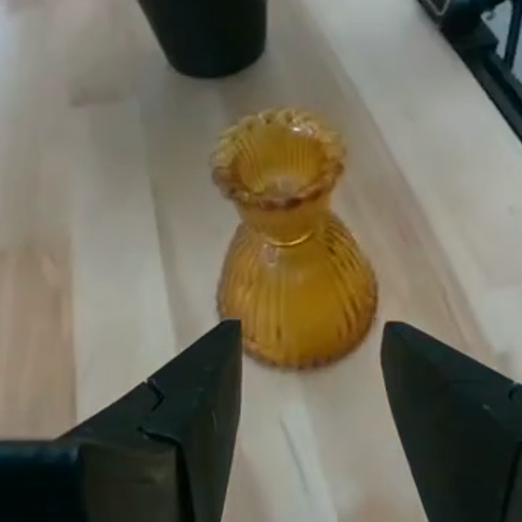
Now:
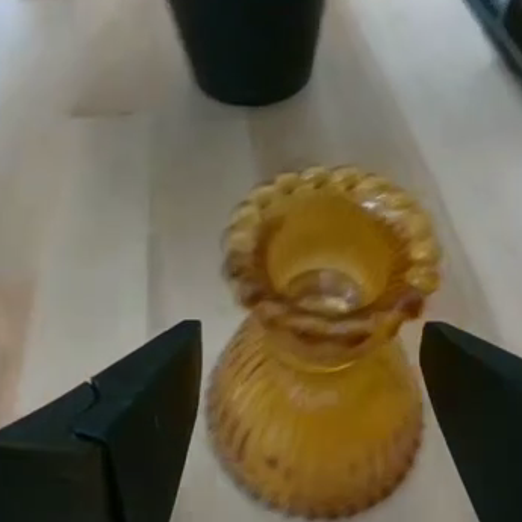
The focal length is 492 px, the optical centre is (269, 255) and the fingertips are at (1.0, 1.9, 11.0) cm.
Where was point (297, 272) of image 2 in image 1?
[263, 184]
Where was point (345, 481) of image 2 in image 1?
[320, 335]
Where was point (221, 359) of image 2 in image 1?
[225, 268]
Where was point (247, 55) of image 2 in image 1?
[210, 35]
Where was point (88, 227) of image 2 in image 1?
[102, 189]
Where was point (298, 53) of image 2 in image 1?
[253, 29]
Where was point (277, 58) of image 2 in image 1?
[236, 35]
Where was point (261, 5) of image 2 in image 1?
out of view
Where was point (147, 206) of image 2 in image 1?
[146, 168]
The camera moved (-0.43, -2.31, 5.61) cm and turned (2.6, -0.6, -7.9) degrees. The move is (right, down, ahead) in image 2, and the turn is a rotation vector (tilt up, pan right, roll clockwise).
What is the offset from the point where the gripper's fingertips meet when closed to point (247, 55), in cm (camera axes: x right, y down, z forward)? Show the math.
In image 1: (210, 35)
Lens distortion: small
Without the rotation = (210, 35) rotated by (-2.6, 0.6, 7.9) degrees = (245, 56)
Parallax in x = 245 - 247 = -2 px, too small to triangulate
Depth by eye ≈ 23.3 cm
Right of the camera = (x - centre x) × depth / focal length = (247 - 269) × 23.3 / 492 = -1.0 cm
Down from the camera = (y - centre y) × depth / focal length = (55 - 255) × 23.3 / 492 = -9.5 cm
From the fingertips = (right, down, depth) - fingertips = (-1.0, -9.5, 23.3) - (1.0, 1.9, 11.0) = (-2.0, -11.4, 12.3) cm
Would the fingertips close on that exact spot? no
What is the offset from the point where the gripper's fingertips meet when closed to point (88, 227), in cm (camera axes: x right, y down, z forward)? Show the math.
In image 1: (102, 189)
Lens distortion: small
Without the rotation = (102, 189) rotated by (-2.6, 0.6, 7.9) degrees = (118, 190)
Parallax in y = 190 - 227 = -37 px
Pixels from centre = 190 - 255 = -65 px
Depth = (focal length × move down - pixels from centre × move ahead) / parallax = (492 × (-2.31) - (-65) × 5.61) / (-37) = (-1136.52 - (-364.65)) / (-37) = -771.87 / (-37) = 20.9 cm
Right of the camera = (x - centre x) × depth / focal length = (88 - 269) × 20.9 / 492 = -7.7 cm
Down from the camera = (y - centre y) × depth / focal length = (227 - 255) × 20.9 / 492 = -1.2 cm
From the fingertips = (right, down, depth) - fingertips = (-7.7, -1.2, 20.9) - (1.0, 1.9, 11.0) = (-8.7, -3.1, 9.9) cm
Would the fingertips close on that exact spot? no
